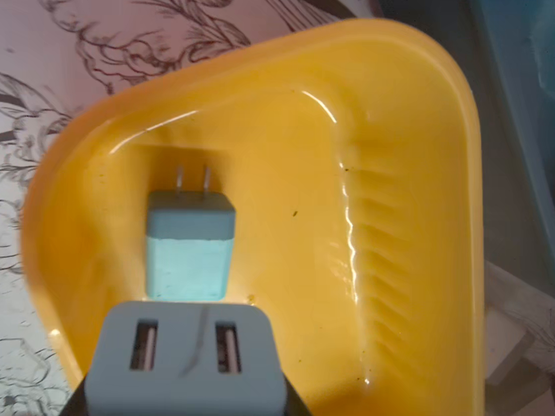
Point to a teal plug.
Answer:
[183, 394]

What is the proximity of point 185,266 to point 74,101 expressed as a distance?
3.55 inches

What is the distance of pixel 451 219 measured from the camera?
161 millimetres

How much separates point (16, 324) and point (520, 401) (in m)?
0.321

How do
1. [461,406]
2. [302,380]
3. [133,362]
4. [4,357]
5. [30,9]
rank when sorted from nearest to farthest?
[133,362]
[30,9]
[4,357]
[461,406]
[302,380]

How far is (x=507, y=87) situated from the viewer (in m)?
0.141

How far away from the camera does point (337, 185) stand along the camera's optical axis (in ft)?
0.675

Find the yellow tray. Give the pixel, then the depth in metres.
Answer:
[294, 213], 0.199 metres

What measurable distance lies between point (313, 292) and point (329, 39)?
0.486ft

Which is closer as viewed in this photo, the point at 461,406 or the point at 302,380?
the point at 461,406

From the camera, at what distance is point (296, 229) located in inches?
7.97

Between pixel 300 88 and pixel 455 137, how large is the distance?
0.233ft

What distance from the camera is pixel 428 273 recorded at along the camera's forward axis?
18.5 cm

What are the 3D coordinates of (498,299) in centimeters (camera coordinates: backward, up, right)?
(-28.0, -5.8, 14.4)

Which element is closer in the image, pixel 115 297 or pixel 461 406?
pixel 115 297

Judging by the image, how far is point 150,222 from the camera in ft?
0.467

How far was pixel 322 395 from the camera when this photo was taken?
247 mm

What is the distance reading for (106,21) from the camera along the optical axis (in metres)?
0.134

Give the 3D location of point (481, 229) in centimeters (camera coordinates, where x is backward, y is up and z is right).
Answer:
(-15.4, -0.7, 7.4)
